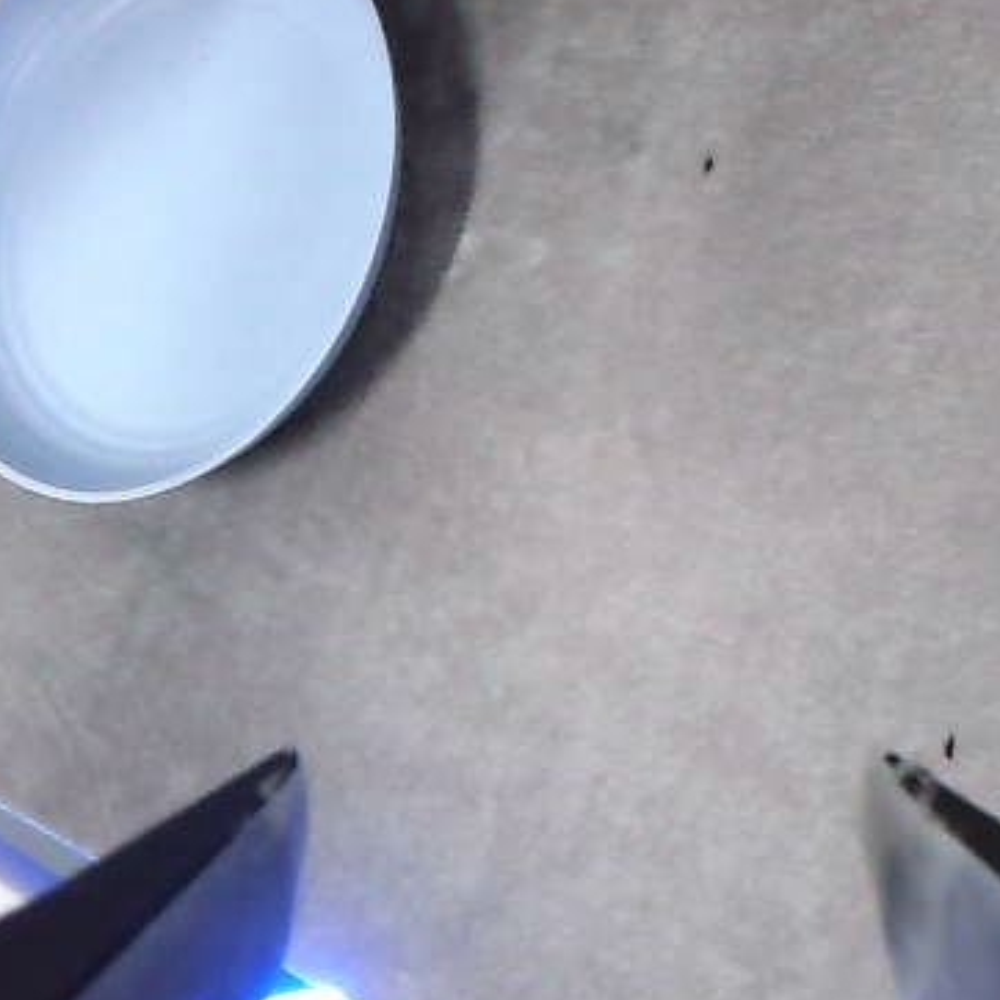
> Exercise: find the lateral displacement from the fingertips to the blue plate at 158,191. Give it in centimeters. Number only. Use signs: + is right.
-14.9
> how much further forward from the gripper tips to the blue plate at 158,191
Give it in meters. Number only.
0.324
